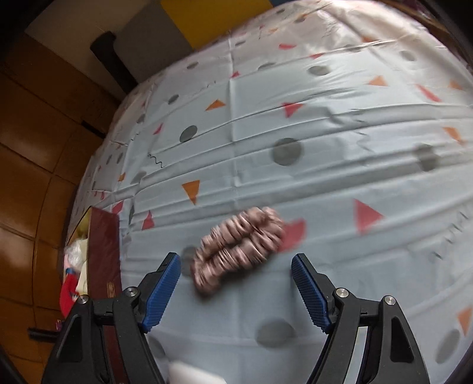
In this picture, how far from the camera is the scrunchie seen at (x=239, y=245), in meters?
Its depth is about 0.130 m.
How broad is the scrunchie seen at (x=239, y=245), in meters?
Something like 0.041 m.
